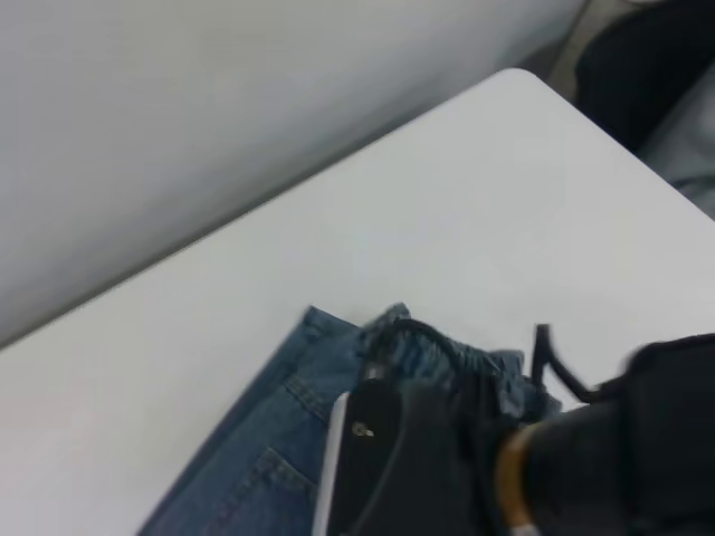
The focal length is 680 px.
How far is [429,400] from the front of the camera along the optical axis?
0.389ft

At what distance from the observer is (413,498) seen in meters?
0.089

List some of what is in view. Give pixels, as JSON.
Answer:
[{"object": "waistband", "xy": [425, 355]}, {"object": "pale wall", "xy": [223, 112]}]

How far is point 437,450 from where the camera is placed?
0.328ft
